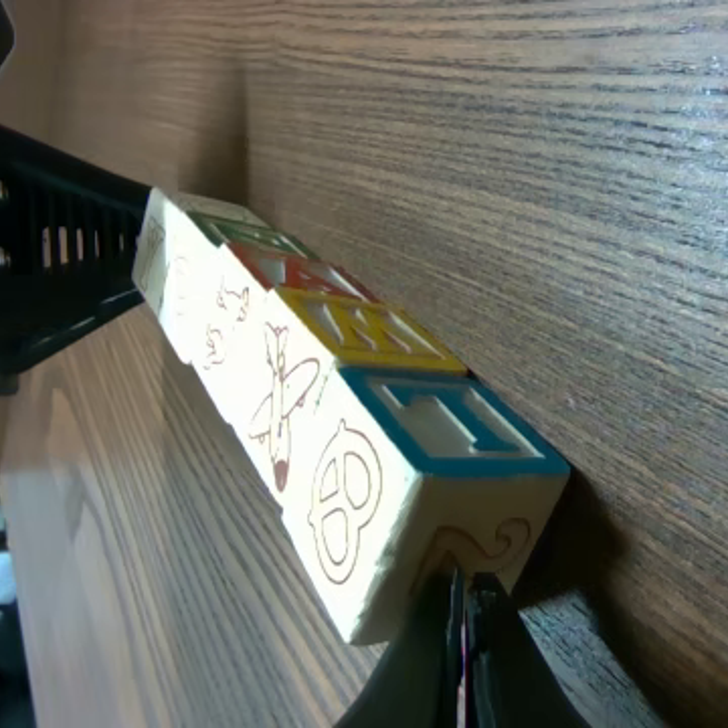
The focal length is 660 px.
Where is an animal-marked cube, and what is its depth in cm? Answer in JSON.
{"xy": [425, 478], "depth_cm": 8.4}
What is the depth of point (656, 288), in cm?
9.5
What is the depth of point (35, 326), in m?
0.187
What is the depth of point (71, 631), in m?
0.348
